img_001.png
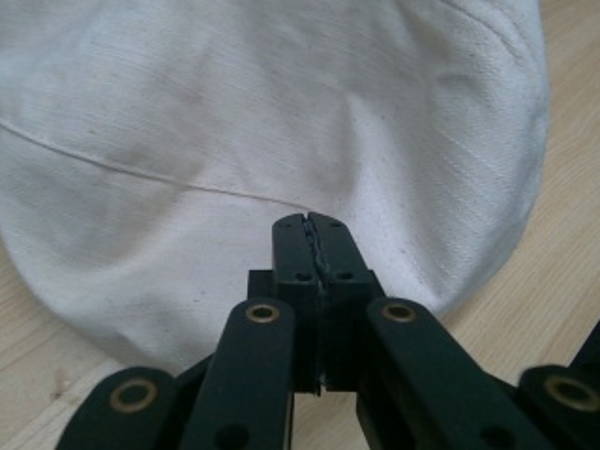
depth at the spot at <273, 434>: 4.8 cm
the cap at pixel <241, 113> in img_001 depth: 18.7 cm
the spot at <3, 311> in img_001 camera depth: 13.8 cm
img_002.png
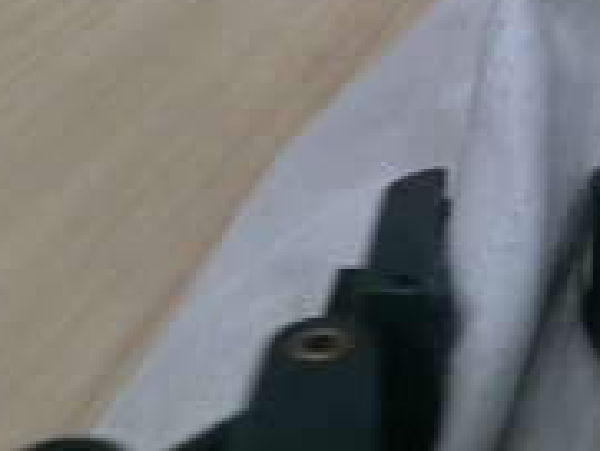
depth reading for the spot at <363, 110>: 18.9 cm
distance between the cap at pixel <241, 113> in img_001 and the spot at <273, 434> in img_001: 16.0 cm
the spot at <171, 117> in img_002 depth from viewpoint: 21.0 cm
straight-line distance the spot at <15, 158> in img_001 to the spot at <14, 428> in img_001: 10.3 cm
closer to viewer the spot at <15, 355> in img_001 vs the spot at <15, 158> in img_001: The spot at <15, 355> in img_001
